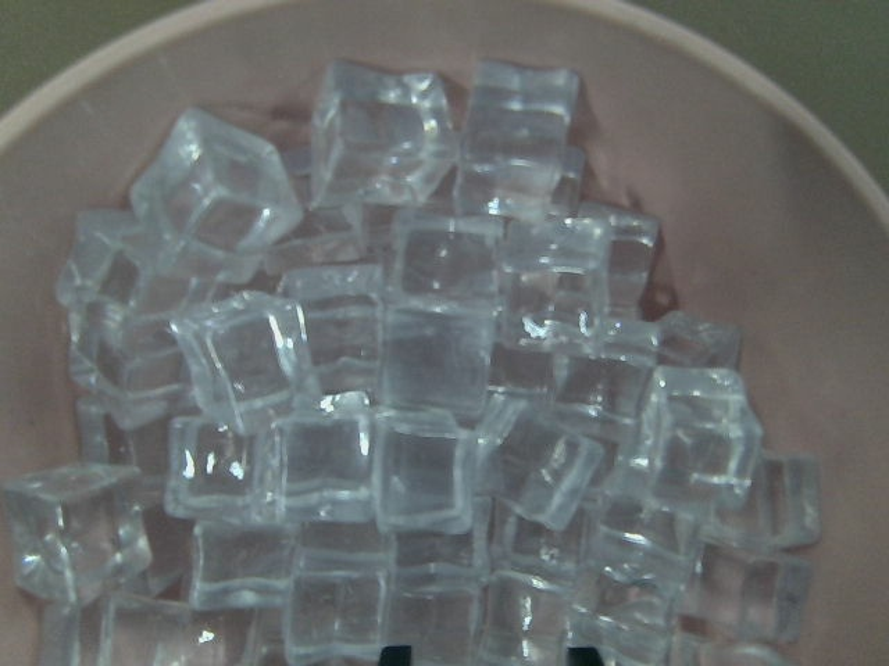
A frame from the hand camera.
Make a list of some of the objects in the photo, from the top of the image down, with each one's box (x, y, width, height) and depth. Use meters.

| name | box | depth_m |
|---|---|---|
| pink bowl | [0, 0, 889, 665] | 0.130 |
| clear plastic cube | [311, 61, 146, 146] | 0.126 |
| clear plastic cube | [454, 61, 125, 158] | 0.126 |
| clear plastic cube | [131, 108, 172, 175] | 0.114 |
| clear plastic cube | [578, 201, 82, 117] | 0.154 |
| clear plastic cube | [390, 210, 113, 99] | 0.139 |
| clear plastic cube | [501, 218, 110, 127] | 0.138 |
| clear plastic cube | [281, 264, 102, 130] | 0.142 |
| clear plastic cube | [172, 291, 149, 142] | 0.136 |
| clear plastic cube | [381, 307, 114, 112] | 0.139 |
| clear plastic cube | [657, 311, 85, 58] | 0.165 |
| clear plastic cube | [479, 397, 124, 133] | 0.144 |
| clear plastic cube | [260, 408, 114, 115] | 0.138 |
| clear plastic cube | [372, 411, 103, 123] | 0.137 |
| clear plastic cube | [164, 416, 110, 106] | 0.140 |
| clear plastic cube | [704, 451, 117, 101] | 0.150 |
| clear plastic cube | [3, 463, 148, 141] | 0.131 |
| clear plastic cube | [189, 522, 108, 87] | 0.145 |
| clear plastic cube | [682, 544, 131, 100] | 0.150 |
| clear plastic cube | [478, 572, 92, 93] | 0.152 |

